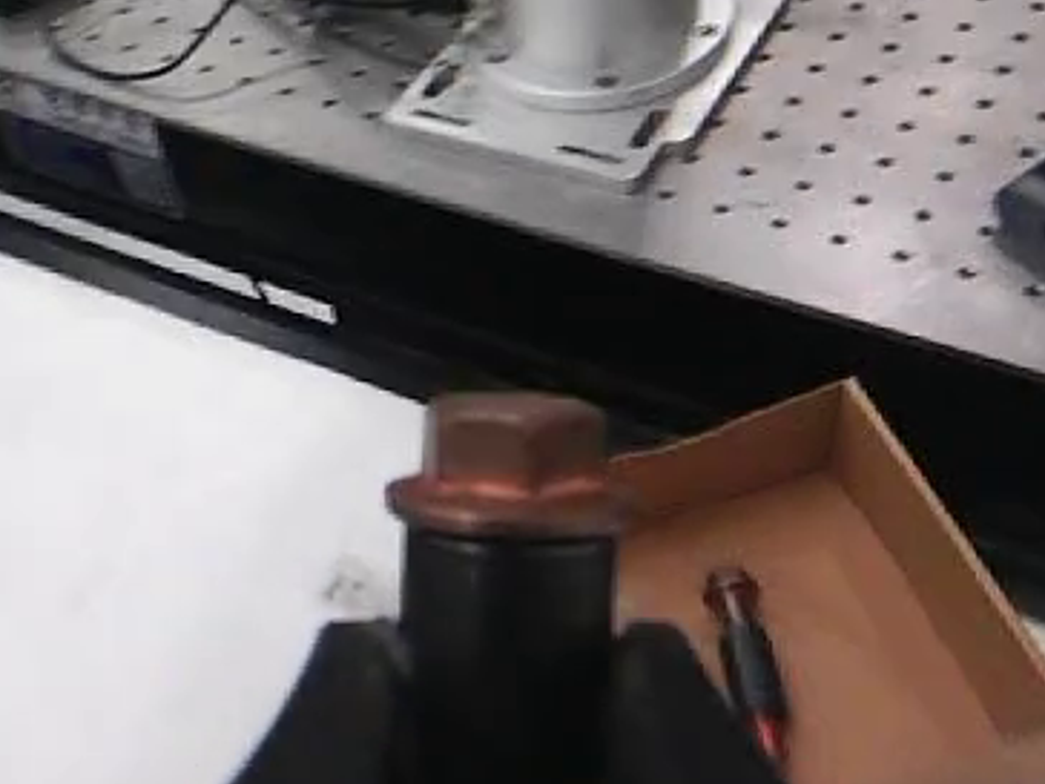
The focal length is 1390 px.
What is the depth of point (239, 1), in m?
0.700
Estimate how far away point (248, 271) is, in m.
0.660
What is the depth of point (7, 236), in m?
0.684
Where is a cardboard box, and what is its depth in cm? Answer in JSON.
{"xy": [940, 719], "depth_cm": 45.7}
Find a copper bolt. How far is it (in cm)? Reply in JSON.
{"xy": [512, 455], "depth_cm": 11.3}
